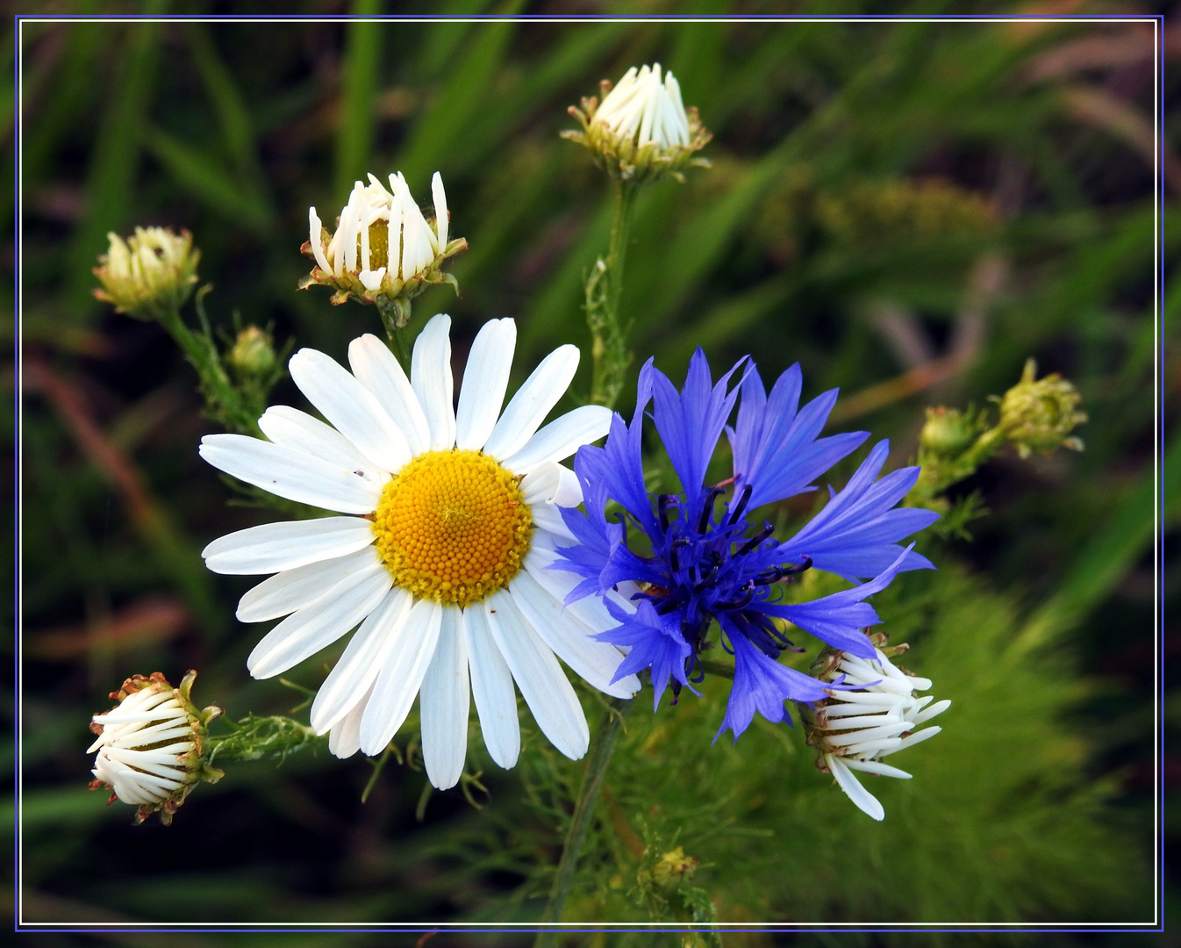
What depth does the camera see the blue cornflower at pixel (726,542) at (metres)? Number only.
0.131
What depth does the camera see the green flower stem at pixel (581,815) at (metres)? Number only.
0.137
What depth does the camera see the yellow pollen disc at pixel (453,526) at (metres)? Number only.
0.130
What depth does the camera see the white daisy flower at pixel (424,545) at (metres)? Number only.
0.131
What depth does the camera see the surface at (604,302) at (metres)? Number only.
0.146
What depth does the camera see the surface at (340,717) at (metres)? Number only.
0.129
